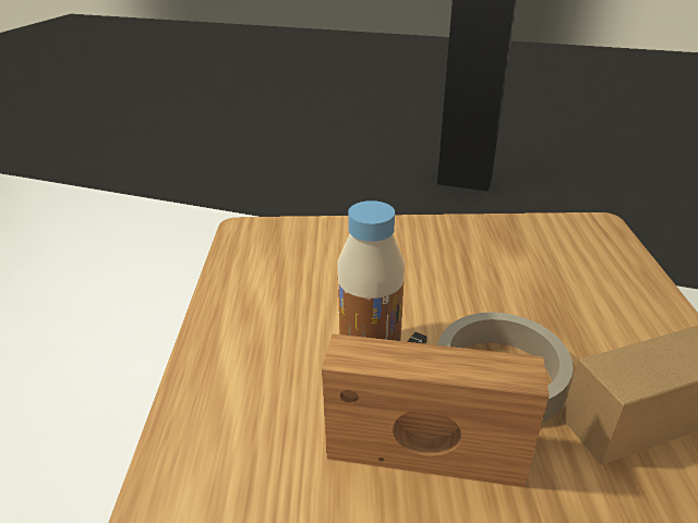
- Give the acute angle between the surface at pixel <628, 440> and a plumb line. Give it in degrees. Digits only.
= 0
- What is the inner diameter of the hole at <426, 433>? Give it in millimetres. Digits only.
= 40
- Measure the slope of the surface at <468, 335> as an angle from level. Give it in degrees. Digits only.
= 90
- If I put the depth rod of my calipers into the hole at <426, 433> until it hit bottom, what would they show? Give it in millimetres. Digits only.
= 13
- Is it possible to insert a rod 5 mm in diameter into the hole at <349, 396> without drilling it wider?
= yes
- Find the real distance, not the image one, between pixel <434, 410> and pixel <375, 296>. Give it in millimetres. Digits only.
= 87
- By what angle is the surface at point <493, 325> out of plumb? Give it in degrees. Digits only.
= 2
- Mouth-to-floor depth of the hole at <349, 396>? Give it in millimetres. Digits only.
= 4
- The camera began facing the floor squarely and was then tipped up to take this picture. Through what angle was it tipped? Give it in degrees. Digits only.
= 56
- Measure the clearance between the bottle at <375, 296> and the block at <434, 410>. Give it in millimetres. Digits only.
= 42
